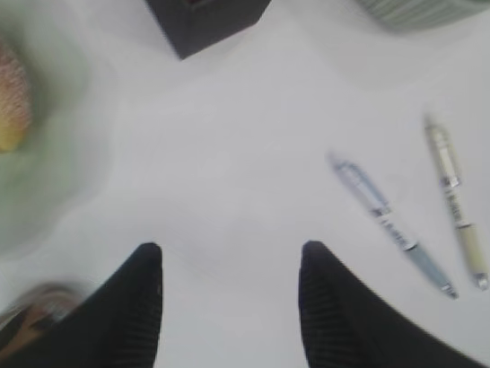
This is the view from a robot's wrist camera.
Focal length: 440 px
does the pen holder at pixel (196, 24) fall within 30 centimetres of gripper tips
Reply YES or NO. YES
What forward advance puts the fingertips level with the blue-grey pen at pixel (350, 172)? Something like 8.6 inches.
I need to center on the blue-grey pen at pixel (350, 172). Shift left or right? Right, as far as I can tell.
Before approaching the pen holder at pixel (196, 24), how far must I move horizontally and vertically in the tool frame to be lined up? In the end effector's frame, pointing the fingers straight at the pen holder at pixel (196, 24) calls for a shift of 0.8 inches to the left and 2.0 inches up.
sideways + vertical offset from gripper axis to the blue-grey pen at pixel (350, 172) It's 3.7 inches to the right and 2.5 inches down.
